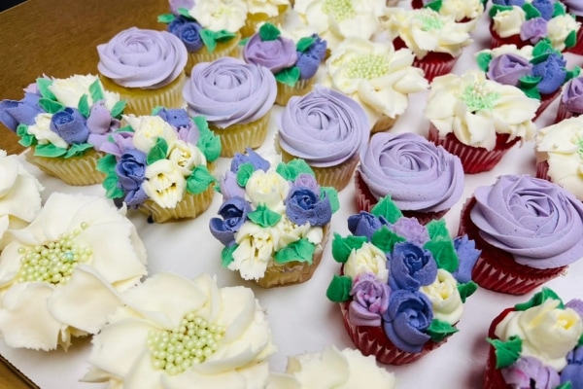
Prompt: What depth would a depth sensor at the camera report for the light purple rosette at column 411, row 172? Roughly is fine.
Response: approximately 48 centimetres

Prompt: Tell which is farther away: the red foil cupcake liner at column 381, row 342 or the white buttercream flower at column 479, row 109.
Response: the white buttercream flower

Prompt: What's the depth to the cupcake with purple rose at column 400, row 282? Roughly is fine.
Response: approximately 43 centimetres

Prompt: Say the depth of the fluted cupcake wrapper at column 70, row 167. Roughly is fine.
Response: approximately 51 centimetres

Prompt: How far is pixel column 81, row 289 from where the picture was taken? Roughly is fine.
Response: approximately 43 centimetres

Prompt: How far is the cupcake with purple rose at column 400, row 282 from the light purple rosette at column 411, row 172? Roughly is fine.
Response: approximately 9 centimetres

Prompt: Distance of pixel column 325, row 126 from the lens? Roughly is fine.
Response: approximately 52 centimetres

